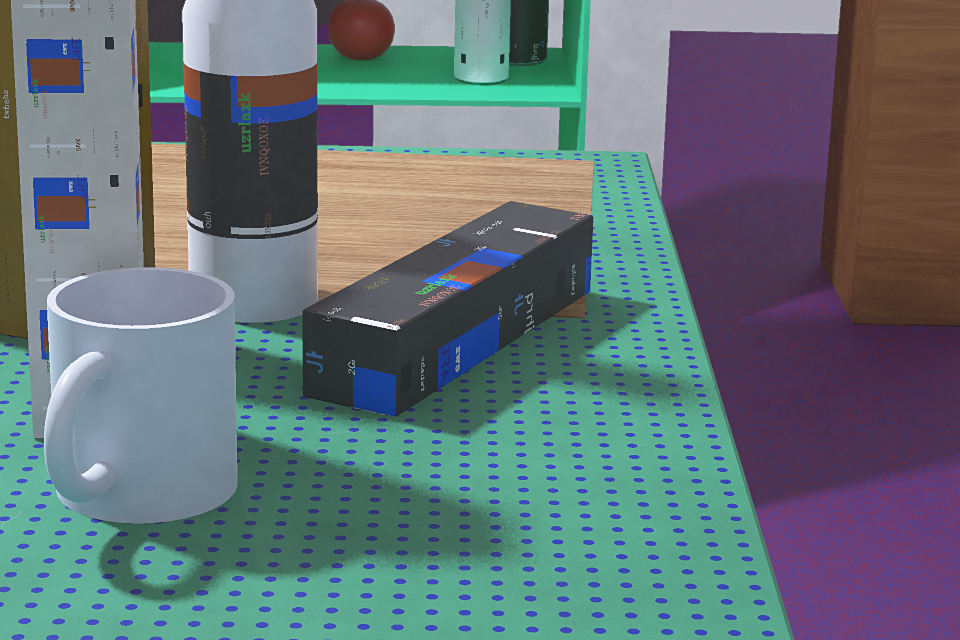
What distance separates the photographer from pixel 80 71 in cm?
80.3

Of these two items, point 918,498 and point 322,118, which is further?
point 322,118

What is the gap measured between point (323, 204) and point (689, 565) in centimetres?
45.6

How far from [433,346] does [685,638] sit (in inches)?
8.99

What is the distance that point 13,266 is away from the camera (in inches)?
37.28

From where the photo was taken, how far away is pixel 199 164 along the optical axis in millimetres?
967

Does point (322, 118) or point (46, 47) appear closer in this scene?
point (46, 47)

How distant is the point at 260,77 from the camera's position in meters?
0.945

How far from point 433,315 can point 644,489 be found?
0.128m

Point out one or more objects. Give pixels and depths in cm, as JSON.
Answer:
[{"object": "box", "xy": [444, 307], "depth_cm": 90.0}]

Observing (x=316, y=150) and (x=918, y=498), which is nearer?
(x=316, y=150)

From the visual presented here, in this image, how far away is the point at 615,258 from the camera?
1085 millimetres

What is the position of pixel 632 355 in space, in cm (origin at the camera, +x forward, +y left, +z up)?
(95.6, -6.8, -1.6)

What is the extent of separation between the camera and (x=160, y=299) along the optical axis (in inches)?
32.31

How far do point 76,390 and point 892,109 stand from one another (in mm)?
2802

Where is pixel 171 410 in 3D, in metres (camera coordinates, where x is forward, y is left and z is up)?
(0.770, 0.110, -0.032)

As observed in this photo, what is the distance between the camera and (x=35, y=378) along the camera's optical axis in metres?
0.842

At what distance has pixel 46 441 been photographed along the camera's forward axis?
736 mm
